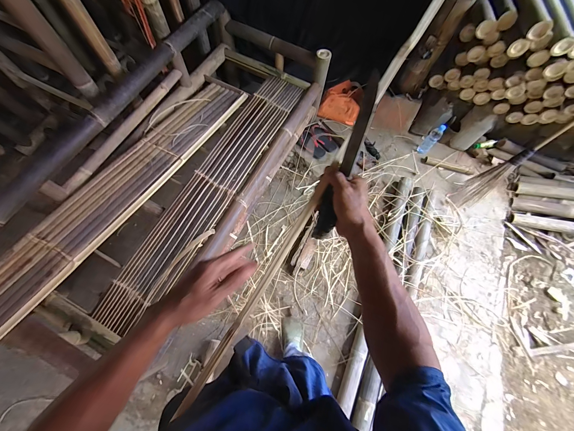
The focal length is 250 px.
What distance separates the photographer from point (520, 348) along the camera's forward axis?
4.078ft

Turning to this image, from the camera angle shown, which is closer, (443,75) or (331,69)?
(443,75)

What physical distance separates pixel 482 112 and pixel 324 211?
1459 mm

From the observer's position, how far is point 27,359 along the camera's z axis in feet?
3.94

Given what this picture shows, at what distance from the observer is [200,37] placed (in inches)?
50.42

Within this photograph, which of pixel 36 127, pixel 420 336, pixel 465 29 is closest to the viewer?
pixel 420 336

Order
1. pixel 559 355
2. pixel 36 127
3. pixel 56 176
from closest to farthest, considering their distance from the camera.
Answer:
pixel 56 176, pixel 559 355, pixel 36 127

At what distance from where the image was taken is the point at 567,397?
1.16 metres

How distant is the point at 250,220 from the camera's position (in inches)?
56.02

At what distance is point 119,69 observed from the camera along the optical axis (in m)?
1.05

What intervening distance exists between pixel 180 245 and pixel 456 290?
141.2 cm

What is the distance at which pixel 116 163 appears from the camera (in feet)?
3.56

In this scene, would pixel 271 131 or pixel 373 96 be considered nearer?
pixel 373 96

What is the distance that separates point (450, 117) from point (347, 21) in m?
0.84

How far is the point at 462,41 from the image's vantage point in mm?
1110

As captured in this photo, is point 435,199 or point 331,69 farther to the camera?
point 331,69

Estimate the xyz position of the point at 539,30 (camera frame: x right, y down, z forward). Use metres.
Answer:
(0.885, -0.648, 0.870)

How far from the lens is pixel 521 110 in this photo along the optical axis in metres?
1.23

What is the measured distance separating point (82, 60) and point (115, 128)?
729mm

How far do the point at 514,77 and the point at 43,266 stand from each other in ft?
6.54

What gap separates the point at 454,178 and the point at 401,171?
340 mm

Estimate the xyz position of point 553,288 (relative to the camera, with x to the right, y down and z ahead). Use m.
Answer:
(1.473, 0.404, 1.371)

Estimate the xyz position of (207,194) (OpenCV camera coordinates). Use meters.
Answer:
(-0.356, -0.094, 1.116)
